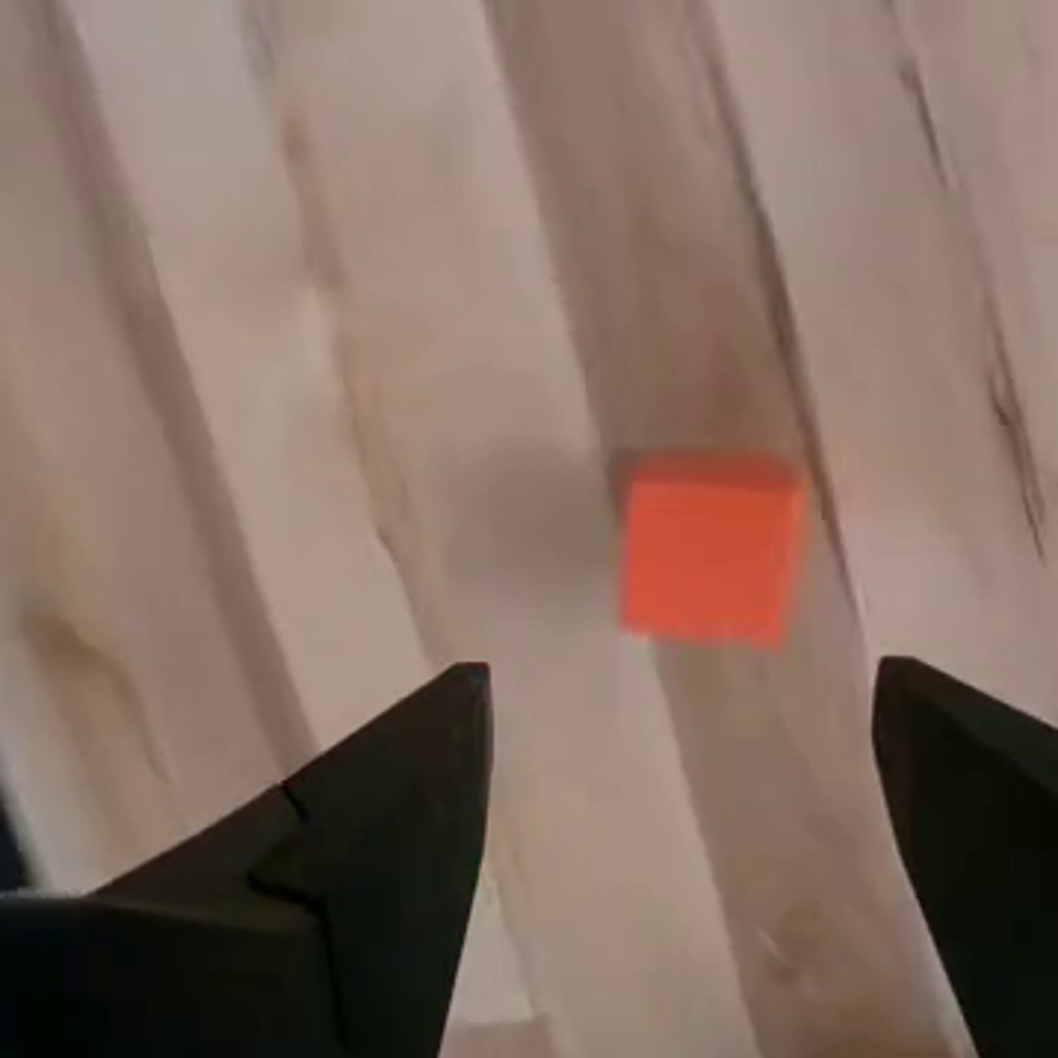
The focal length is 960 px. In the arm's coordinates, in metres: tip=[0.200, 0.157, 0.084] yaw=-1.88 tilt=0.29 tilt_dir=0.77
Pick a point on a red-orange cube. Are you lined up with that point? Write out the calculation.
Red-orange cube: pixel (713, 503)
Where the gripper would land: (755, 566)
Error right in the image ≈ -0.007 m
Error up in the image ≈ 0.010 m
Image right, in the arm's axes = (cos(yaw), sin(yaw)) = (cos(-1.88), sin(-1.88)) = (-0.304, -0.953)
Image up, in the arm's axes = (-sin(yaw), cos(yaw)) = (0.953, -0.304)
Move = error right × image right + error up × image up = -0.007 × (-0.304, -0.953) + 0.010 × (0.953, -0.304) = (0.012, 0.004) m
Goal = tip + move = (0.200, 0.157) + (0.012, 0.004) = (0.212, 0.161) m
Length of the move = √(0.012² + 0.004²) = 0.013 m
Lined up (within 0.02 m)? 0.013 < 0.02, so yes
